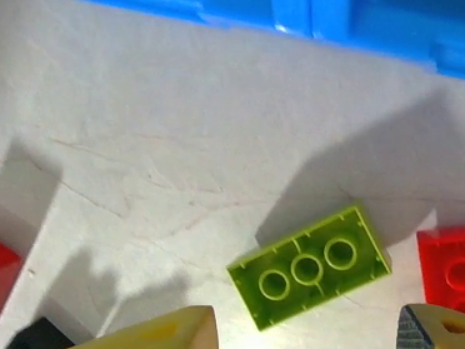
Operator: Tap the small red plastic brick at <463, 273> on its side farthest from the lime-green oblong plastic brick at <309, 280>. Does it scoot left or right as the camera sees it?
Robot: left
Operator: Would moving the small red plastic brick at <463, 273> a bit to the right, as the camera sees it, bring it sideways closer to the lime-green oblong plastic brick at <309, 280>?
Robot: no
